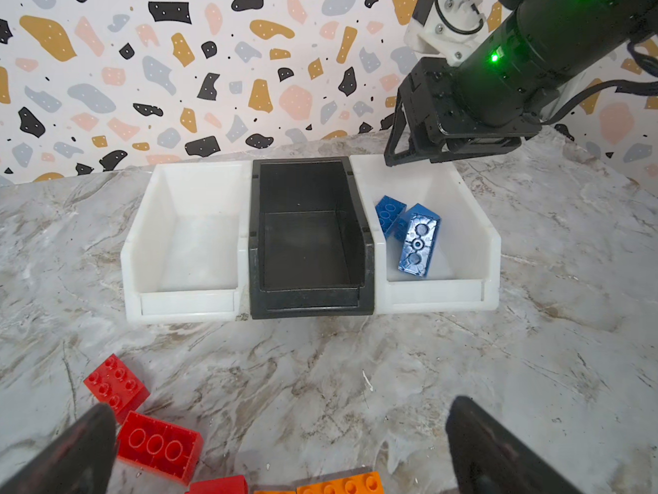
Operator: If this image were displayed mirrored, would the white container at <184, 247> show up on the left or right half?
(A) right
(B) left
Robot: (A)
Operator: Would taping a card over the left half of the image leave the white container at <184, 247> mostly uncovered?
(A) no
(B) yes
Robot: (A)
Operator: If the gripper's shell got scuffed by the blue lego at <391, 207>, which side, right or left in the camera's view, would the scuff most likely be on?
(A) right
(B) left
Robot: (A)
